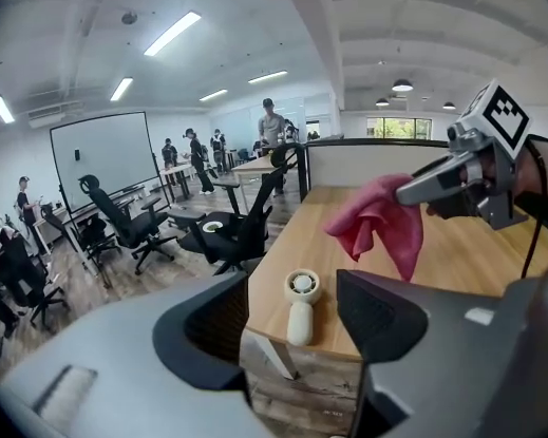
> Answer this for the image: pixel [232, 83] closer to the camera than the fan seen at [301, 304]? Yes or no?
No.
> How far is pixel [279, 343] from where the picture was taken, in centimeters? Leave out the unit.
25.3
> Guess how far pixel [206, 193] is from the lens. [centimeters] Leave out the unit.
379.8
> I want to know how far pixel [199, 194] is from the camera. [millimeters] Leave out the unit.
3789
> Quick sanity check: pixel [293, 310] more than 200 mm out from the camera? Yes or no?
Yes.
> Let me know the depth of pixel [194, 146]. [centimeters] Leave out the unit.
317.4
